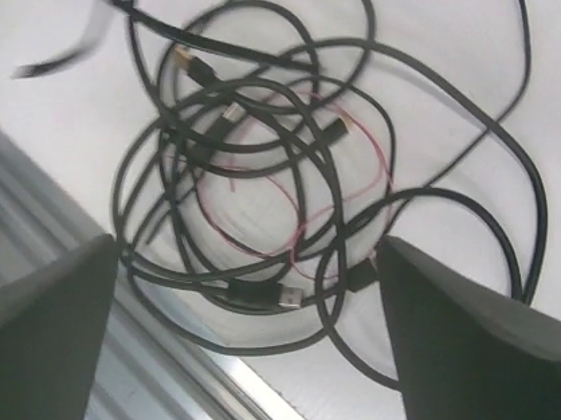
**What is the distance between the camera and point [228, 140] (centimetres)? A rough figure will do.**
About 37 centimeters

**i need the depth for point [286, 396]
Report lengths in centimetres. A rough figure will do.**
About 33 centimeters

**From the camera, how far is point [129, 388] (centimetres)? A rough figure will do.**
About 35 centimeters

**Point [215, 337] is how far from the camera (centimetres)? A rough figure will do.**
About 35 centimeters

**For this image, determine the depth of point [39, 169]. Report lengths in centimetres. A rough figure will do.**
About 39 centimeters

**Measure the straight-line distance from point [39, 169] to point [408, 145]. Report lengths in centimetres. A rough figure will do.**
About 27 centimeters

